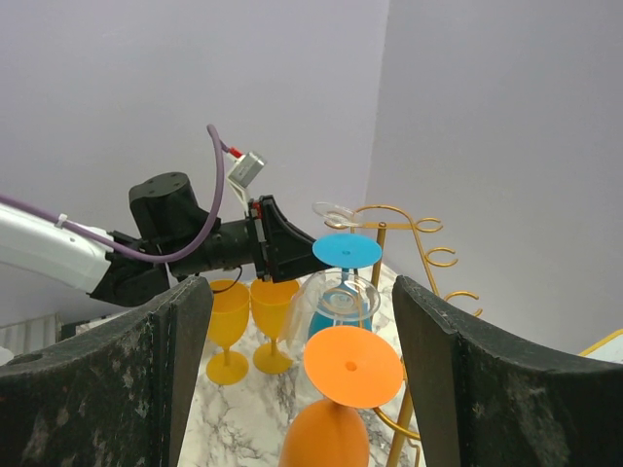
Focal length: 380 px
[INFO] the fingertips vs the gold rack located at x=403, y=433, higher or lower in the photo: higher
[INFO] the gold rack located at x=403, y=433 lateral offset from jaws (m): right by 0.070
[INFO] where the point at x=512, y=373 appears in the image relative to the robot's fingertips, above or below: below
